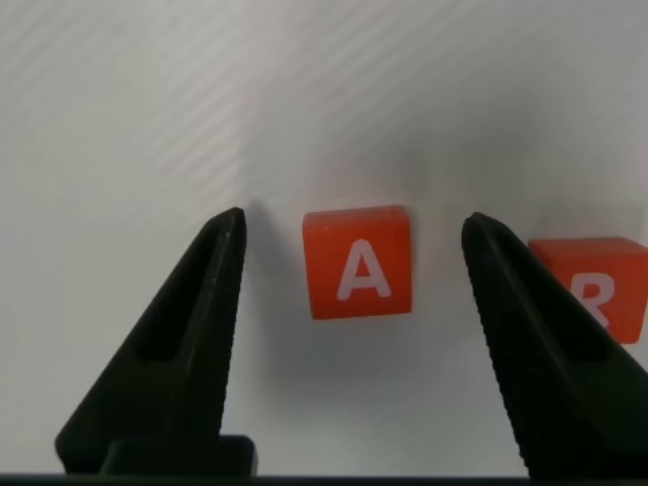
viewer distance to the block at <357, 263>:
12.3 centimetres
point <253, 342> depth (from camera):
14.7 centimetres
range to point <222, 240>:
10.9 centimetres
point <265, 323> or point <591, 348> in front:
point <591, 348>
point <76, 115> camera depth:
12.5 centimetres
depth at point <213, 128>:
12.6 centimetres
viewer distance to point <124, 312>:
14.4 centimetres
